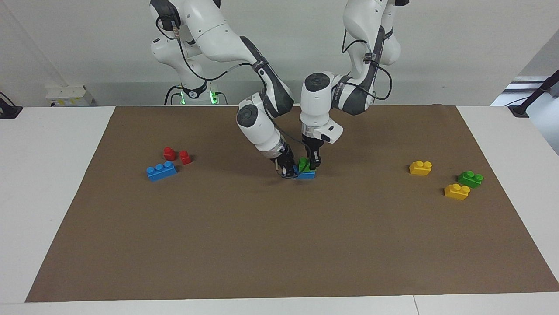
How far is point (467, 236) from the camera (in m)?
0.903
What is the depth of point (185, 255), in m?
0.845
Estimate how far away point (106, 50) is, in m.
1.661
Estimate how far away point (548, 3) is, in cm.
155.4
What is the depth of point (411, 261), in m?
0.847
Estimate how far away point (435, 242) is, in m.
0.885
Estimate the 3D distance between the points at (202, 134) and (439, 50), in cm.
163.8
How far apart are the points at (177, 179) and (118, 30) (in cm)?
113.5
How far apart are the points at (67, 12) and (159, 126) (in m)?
0.973
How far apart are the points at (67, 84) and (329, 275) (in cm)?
209.1
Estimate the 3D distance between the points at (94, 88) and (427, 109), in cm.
210.4
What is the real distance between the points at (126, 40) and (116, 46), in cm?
8.6
